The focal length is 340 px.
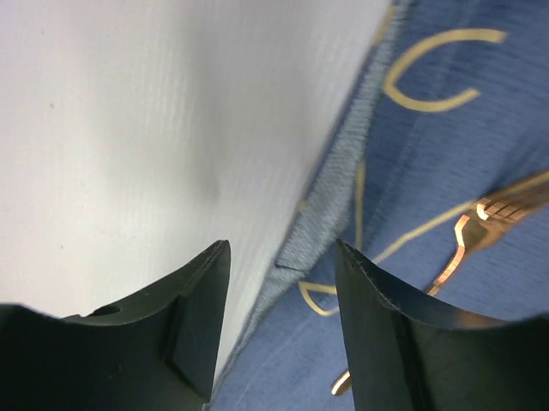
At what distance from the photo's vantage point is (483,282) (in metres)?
0.177

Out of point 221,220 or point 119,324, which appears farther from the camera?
point 221,220

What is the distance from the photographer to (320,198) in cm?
15.7

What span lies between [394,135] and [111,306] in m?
0.117

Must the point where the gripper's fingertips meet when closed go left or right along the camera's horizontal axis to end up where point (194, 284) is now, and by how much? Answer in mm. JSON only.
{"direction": "left", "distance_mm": 25}

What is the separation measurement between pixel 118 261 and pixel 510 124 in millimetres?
205

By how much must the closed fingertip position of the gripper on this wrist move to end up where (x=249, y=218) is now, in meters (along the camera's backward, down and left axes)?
(-0.019, -0.013, 0.016)

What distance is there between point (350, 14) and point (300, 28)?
18 millimetres

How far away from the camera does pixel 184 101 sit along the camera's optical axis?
0.452 ft

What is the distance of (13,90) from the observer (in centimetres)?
14.1

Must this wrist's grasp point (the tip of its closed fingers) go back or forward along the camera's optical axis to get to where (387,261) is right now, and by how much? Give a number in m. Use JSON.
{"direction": "forward", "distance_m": 0.026}

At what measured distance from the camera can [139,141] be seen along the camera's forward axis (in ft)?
0.491

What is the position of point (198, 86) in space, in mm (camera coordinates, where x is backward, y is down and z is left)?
(-134, -48, 32)

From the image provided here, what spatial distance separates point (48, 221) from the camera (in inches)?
7.10

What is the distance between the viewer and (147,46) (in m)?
0.127

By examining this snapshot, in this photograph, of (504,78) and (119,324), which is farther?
(504,78)

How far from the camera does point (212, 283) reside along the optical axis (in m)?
0.112

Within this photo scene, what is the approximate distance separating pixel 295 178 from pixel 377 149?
38 mm

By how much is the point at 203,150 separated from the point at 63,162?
7.0cm

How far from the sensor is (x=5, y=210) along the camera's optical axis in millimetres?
179

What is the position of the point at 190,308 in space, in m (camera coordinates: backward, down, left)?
(-0.086, 0.027, 0.023)

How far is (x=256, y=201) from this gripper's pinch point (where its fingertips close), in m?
0.028

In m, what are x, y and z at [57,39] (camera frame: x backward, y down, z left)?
(-0.128, -0.065, 0.086)

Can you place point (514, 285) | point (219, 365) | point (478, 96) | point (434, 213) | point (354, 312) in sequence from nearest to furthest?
point (354, 312) < point (478, 96) < point (434, 213) < point (514, 285) < point (219, 365)

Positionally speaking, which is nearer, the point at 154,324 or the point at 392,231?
the point at 154,324

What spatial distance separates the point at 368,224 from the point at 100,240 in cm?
14.5

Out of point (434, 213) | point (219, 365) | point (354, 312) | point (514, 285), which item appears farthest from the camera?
point (219, 365)
